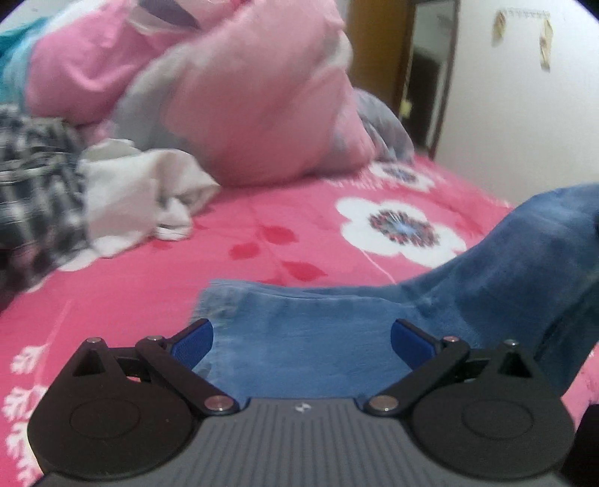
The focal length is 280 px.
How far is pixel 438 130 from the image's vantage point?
5.901ft

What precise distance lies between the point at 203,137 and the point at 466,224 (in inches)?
22.12

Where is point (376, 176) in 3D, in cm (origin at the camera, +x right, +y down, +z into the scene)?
(20.1, -21.5, 71.6)

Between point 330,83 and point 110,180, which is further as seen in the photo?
point 330,83

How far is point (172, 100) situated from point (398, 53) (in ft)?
8.32

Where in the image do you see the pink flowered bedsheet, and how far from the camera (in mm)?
(300,224), 446 mm

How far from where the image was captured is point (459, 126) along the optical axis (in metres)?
1.60

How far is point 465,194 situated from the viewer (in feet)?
2.45

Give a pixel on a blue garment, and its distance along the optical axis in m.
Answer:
[318, 337], 0.234 m

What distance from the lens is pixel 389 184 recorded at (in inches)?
26.68

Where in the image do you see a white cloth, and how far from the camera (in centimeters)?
(142, 194), 32.6 centimeters

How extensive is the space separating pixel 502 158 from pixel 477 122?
0.33 meters

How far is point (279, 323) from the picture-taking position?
23.3 centimetres

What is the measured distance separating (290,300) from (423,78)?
110.28 inches

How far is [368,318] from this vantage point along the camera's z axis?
25.4 cm

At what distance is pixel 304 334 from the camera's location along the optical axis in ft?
0.76

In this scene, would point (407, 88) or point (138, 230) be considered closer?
point (138, 230)

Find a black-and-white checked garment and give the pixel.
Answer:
[34, 187]

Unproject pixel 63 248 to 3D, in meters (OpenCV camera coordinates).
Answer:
(-0.339, -0.011, 0.289)

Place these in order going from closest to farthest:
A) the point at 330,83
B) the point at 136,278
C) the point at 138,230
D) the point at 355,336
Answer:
the point at 355,336
the point at 136,278
the point at 138,230
the point at 330,83

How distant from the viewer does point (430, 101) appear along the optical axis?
84.79 inches
